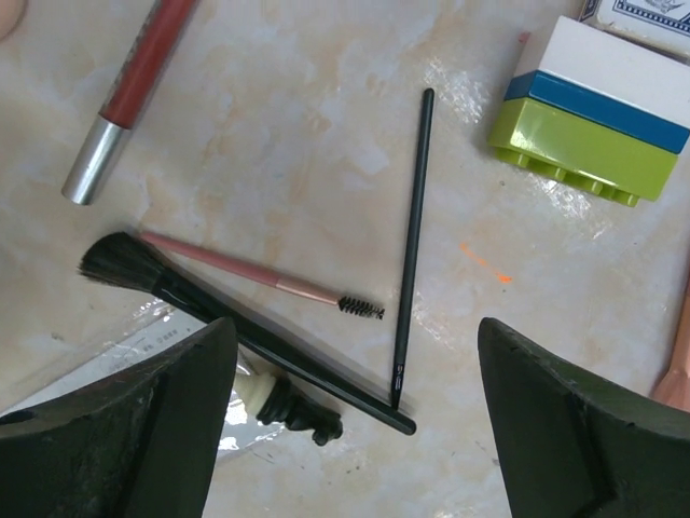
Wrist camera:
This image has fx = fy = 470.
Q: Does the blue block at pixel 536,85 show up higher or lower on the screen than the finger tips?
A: Higher
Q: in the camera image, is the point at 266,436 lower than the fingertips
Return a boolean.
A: True
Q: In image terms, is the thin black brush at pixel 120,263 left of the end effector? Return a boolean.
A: True
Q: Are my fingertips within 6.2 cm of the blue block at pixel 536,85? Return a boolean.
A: False
